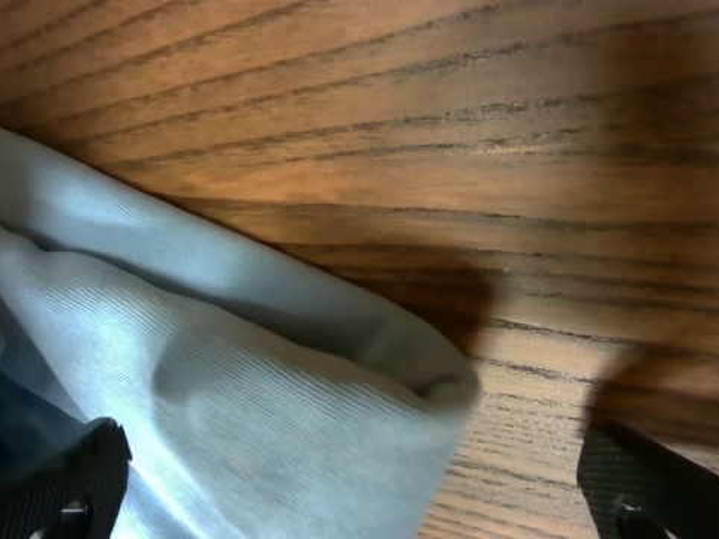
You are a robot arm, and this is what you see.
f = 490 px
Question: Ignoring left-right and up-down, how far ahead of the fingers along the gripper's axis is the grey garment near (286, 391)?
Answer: 5 millimetres.

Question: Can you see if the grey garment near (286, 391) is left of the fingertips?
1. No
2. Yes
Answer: 2

